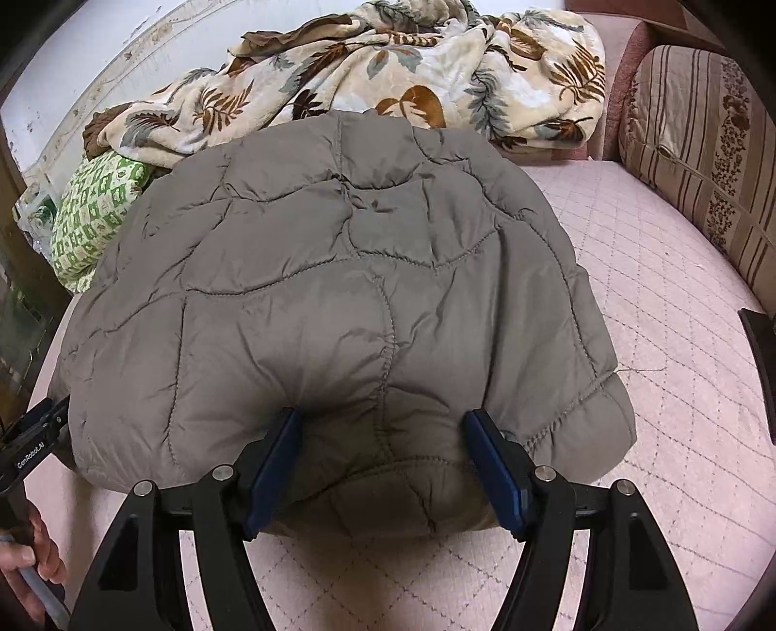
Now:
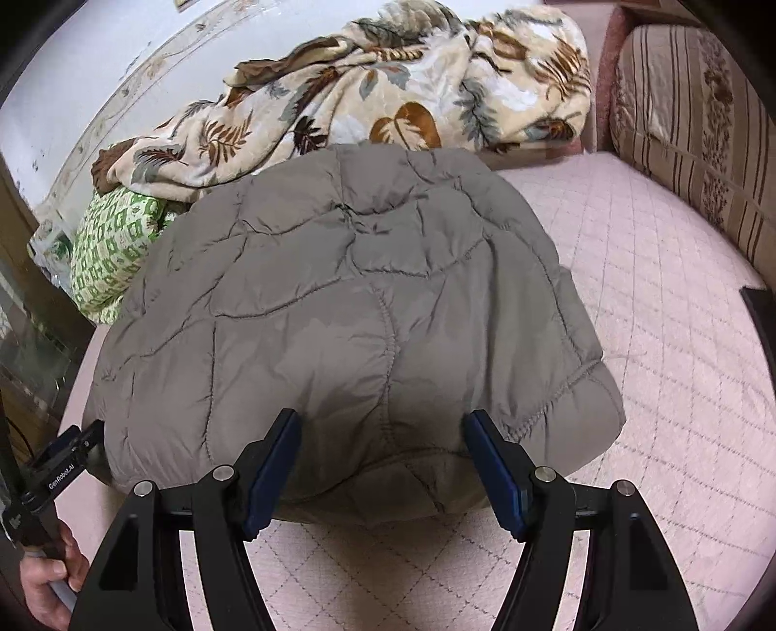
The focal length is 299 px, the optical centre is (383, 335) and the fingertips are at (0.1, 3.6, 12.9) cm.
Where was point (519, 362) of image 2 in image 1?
[527, 369]
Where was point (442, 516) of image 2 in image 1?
[433, 534]
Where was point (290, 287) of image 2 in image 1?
[276, 264]
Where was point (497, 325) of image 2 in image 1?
[505, 327]
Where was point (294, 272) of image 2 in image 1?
[280, 246]
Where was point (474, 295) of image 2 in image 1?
[483, 293]
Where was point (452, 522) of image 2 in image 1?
[440, 535]
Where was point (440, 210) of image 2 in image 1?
[448, 193]
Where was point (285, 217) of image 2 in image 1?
[275, 183]
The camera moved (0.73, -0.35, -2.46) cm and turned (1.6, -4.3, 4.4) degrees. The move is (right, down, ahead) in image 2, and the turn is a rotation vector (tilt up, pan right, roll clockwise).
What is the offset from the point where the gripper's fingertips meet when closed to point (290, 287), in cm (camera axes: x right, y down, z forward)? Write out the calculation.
Same point in image 1: (276, 264)
Lens distortion: too large to triangulate
Depth ≈ 17.1 cm
Right of the camera ≈ -5.6 cm
Down from the camera ≈ -2.8 cm
From the fingertips = (right, down, depth) − fingertips = (-5.6, -2.8, 17.1) − (0.1, 3.6, 12.9) = (-5.7, -6.4, 4.2) cm
Would closing now pinch that exact spot? no
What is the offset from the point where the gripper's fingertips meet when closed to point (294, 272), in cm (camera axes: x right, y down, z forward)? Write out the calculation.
Same point in image 1: (280, 246)
Lens distortion: too large to triangulate
Depth ≈ 17.8 cm
Right of the camera ≈ -5.6 cm
Down from the camera ≈ -3.9 cm
From the fingertips = (right, down, depth) − fingertips = (-5.6, -3.9, 17.8) − (0.1, 3.6, 12.9) = (-5.7, -7.5, 4.9) cm
Would closing now pinch that exact spot? no
